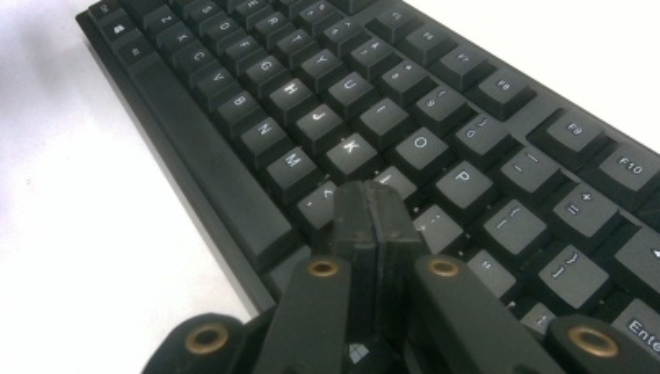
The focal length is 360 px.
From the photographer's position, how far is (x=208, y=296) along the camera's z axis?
0.408 feet

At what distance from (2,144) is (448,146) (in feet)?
0.675

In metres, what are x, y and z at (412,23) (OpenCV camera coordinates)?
(0.035, -0.070, 0.152)

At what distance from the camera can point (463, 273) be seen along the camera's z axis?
0.215 ft

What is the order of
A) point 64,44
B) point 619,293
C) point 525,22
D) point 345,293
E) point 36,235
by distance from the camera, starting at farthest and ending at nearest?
point 64,44 → point 525,22 → point 36,235 → point 619,293 → point 345,293

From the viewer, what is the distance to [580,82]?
0.155 meters

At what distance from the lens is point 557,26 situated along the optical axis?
0.174 m

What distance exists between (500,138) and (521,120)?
0.014 metres

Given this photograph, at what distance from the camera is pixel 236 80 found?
6.05 inches

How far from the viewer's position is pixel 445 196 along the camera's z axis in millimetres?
111

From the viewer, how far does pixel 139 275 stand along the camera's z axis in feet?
0.430

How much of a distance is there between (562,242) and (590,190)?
19 millimetres

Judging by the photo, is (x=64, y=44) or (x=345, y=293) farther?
(x=64, y=44)

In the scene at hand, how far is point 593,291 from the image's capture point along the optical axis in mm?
92

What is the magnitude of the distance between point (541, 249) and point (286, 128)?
94 millimetres

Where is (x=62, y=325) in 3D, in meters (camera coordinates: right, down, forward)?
(-0.094, 0.049, 0.124)

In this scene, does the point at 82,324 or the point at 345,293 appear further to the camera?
the point at 82,324

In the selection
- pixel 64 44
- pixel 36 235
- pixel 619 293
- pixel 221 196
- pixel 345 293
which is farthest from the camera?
pixel 64 44

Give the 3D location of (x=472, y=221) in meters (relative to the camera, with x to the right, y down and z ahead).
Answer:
(0.044, 0.010, 0.108)

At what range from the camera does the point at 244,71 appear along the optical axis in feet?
0.493

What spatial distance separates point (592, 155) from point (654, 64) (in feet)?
0.283

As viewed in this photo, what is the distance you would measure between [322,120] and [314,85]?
0.020 m

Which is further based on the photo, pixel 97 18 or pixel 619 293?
pixel 97 18
